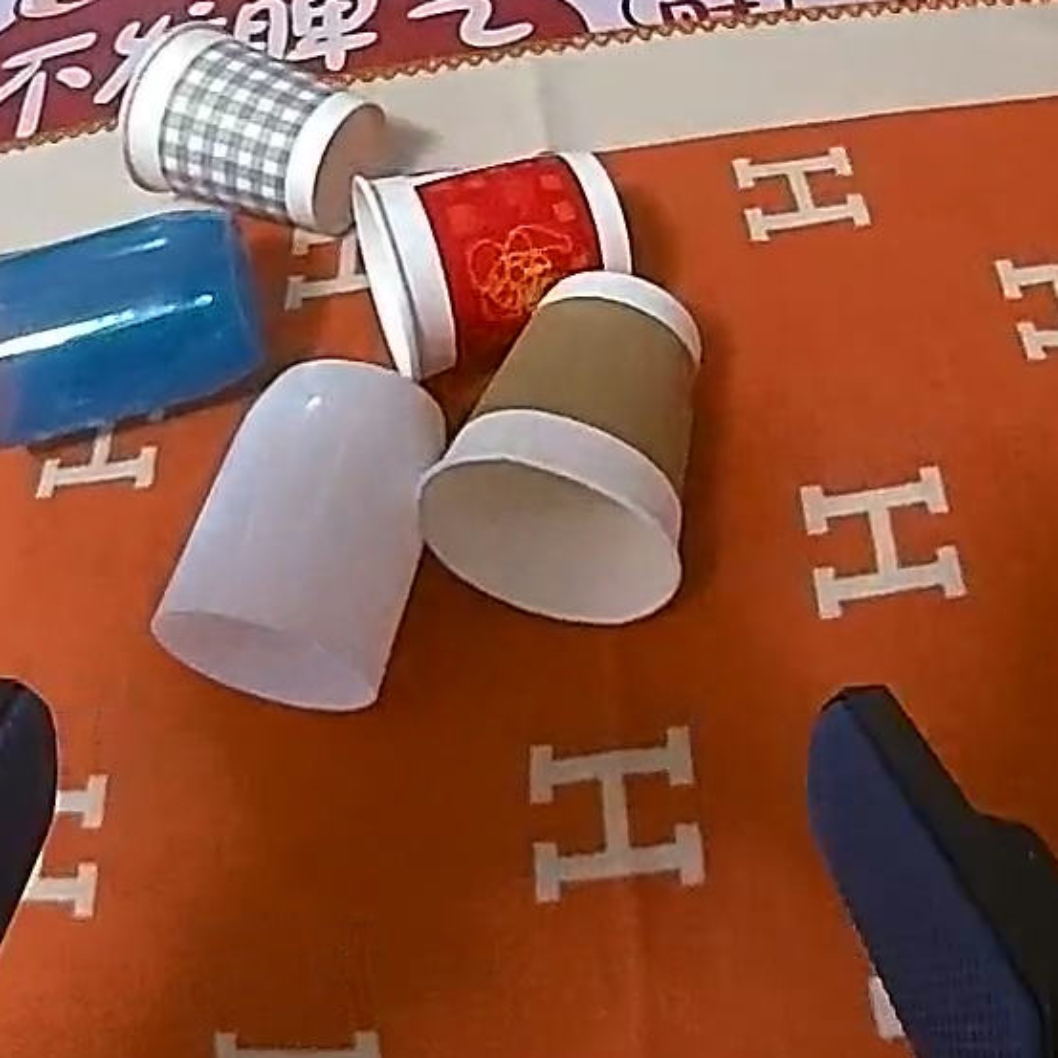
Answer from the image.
Operator: If we keep only the pixel columns to the left of the red paper cup at (458, 253)'s center, is the blue cup at (129, 322)'s center kept? Format: JSON
Robot: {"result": "yes"}
Operator: Counting sideways only, which of the brown paper cup at (618, 416) or the blue cup at (129, 322) sits farther from the right side of the frame? Format: JSON
Robot: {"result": "the blue cup"}
Operator: If the image were flipped horizontally, which would be further left, the red paper cup at (458, 253) or the brown paper cup at (618, 416)? Format: JSON
Robot: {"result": "the brown paper cup"}
